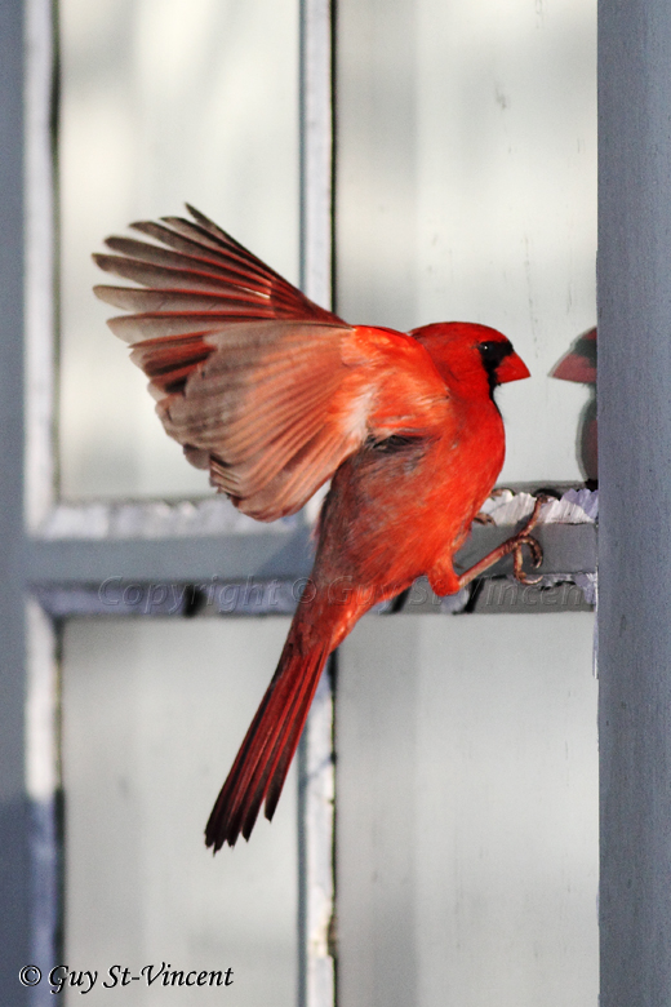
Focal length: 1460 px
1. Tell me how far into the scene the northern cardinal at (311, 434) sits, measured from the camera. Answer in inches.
Approx. 21.4 inches
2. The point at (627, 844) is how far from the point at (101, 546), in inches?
Approx. 11.5 inches
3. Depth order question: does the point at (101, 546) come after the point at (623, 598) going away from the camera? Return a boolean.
True
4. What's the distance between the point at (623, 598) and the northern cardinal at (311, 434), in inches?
Approx. 5.1 inches
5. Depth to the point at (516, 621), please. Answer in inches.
Approx. 23.9 inches
